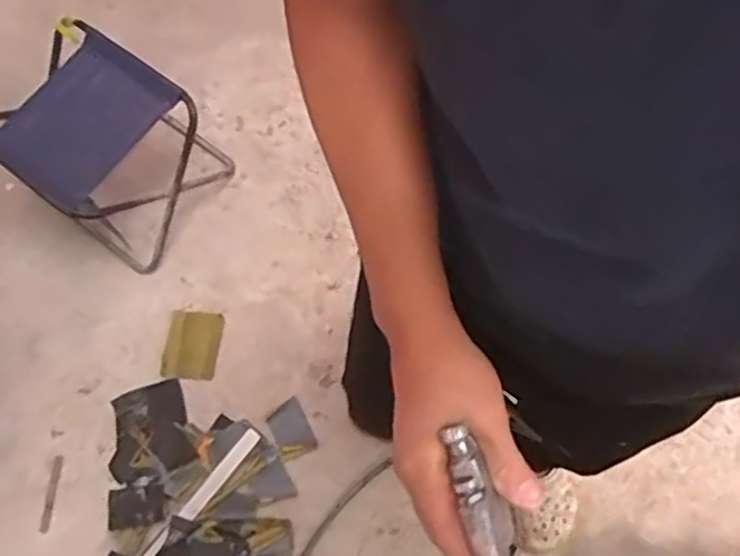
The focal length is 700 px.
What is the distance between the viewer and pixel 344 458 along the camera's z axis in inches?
52.03

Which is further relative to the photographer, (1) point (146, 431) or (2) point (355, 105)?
(1) point (146, 431)

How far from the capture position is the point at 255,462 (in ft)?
4.350

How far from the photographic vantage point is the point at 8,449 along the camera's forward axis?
1414 millimetres

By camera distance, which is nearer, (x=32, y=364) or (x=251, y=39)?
(x=32, y=364)

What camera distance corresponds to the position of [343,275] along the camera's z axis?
143.5 cm

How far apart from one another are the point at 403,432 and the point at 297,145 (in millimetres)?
1234

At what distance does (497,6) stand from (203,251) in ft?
4.566

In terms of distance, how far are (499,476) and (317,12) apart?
27.4cm

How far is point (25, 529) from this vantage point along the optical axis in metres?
1.358

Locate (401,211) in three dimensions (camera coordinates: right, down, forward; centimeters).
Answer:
(1.8, -3.7, 39.6)

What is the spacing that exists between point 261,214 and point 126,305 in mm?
347

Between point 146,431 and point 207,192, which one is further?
point 207,192

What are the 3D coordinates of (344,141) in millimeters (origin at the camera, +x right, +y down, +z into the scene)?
(-14, -77, 406)

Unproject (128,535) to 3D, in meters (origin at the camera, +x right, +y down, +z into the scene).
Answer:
(-0.442, 0.477, 1.326)

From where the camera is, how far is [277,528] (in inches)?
49.73

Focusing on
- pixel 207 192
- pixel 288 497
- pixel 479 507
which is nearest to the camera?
pixel 479 507

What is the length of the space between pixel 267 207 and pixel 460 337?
1194 mm

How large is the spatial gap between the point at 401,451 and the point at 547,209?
170 millimetres

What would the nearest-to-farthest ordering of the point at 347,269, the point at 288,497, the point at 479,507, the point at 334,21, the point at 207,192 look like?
the point at 479,507
the point at 334,21
the point at 288,497
the point at 347,269
the point at 207,192

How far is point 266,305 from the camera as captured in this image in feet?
4.818

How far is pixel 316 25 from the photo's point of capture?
39.3 centimetres

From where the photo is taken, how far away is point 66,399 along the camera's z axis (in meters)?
1.457
